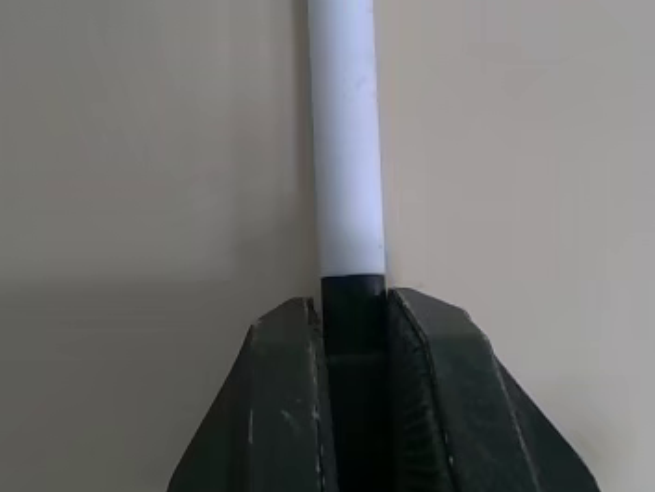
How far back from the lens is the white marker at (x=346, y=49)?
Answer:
102 millimetres
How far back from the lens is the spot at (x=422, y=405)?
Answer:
71 millimetres
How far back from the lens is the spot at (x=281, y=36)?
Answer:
108 millimetres
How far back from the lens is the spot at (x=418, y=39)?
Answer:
109 millimetres
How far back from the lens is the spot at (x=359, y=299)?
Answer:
97 millimetres
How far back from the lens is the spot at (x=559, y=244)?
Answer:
111 millimetres
